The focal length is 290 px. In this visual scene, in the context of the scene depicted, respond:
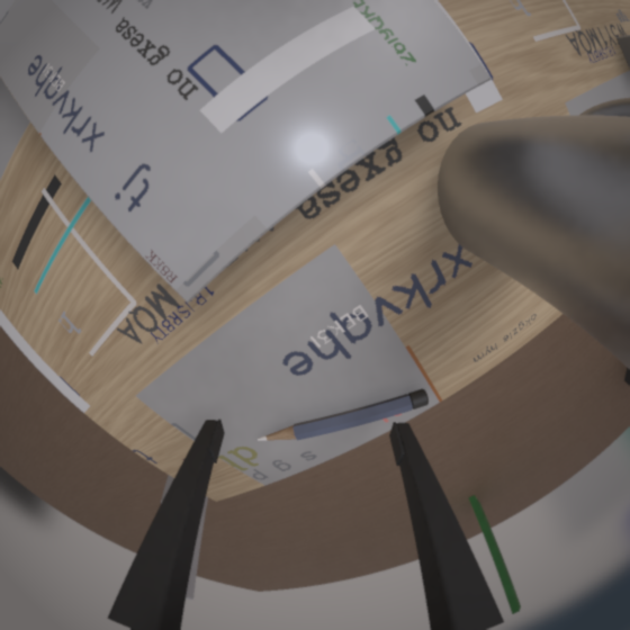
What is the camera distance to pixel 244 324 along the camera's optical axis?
0.134 m

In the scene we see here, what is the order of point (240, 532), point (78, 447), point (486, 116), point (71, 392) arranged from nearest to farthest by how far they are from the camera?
1. point (486, 116)
2. point (71, 392)
3. point (78, 447)
4. point (240, 532)

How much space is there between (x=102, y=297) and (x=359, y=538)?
290.7cm

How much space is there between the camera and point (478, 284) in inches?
5.20

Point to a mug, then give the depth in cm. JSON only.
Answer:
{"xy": [550, 210], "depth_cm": 5.1}

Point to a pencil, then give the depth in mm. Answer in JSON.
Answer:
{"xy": [352, 417], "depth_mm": 158}

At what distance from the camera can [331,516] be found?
1.813 metres

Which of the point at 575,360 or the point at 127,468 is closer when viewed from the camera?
the point at 575,360

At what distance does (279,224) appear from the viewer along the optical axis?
0.374ft

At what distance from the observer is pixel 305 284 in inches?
5.00

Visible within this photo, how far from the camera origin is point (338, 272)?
125 millimetres

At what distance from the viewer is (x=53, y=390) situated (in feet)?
3.706

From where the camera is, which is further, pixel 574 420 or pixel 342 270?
pixel 574 420

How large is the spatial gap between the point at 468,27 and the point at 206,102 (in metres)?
0.119

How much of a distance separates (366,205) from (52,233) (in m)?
0.153

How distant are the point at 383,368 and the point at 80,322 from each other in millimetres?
170

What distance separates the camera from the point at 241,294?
12.7 cm

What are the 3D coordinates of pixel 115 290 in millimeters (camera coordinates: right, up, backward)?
(-98, 12, -121)

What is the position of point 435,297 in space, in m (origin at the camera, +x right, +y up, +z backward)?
(0.058, 0.008, -0.134)
